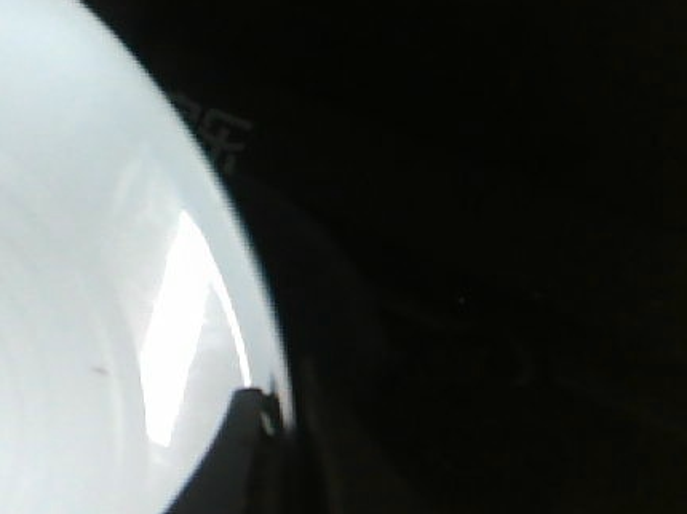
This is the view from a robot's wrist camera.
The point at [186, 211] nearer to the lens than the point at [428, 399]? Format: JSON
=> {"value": true}
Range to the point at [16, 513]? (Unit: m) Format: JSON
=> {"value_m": 0.135}
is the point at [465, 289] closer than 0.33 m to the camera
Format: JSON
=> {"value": true}
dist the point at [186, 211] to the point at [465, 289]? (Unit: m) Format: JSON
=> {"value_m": 0.086}
